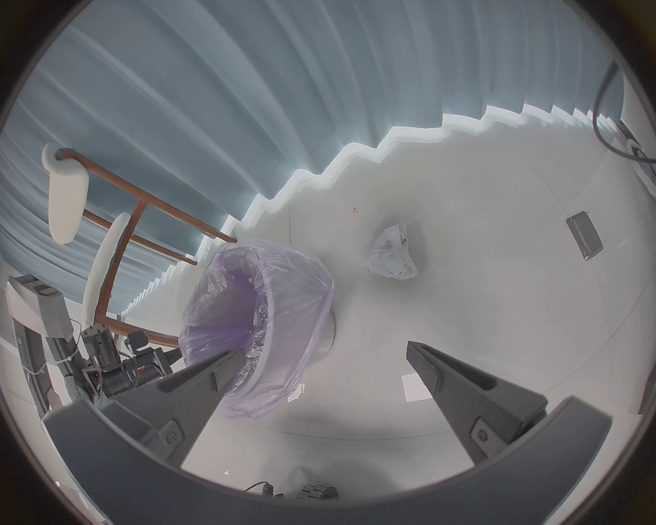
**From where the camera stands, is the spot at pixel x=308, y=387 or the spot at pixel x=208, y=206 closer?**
the spot at pixel x=308, y=387

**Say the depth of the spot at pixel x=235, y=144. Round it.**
43 cm

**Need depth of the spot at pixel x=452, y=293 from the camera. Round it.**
31 cm

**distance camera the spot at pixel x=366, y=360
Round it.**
34 cm

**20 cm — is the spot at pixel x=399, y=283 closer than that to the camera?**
nope

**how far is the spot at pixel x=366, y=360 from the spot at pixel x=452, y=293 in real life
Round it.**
23 cm

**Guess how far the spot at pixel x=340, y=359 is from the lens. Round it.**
36 cm

